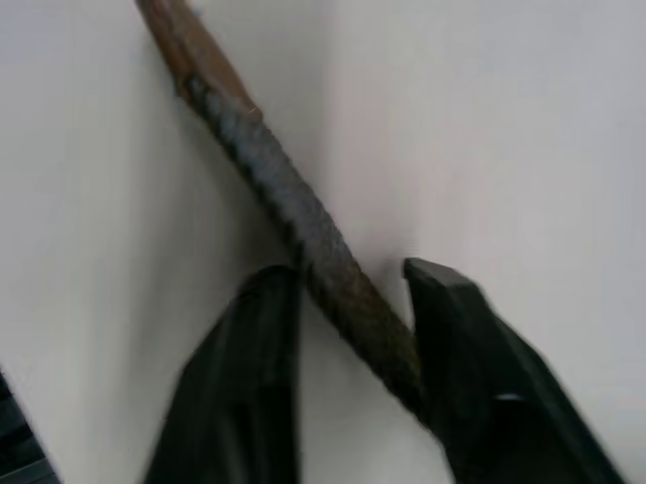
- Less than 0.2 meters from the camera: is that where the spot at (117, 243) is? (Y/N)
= Y
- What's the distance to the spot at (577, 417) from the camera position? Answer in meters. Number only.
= 0.061
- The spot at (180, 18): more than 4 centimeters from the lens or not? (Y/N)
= Y
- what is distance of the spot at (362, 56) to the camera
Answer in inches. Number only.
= 4.2
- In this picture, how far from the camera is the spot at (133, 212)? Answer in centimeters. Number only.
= 10.0
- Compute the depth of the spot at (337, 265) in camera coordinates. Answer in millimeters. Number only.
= 87
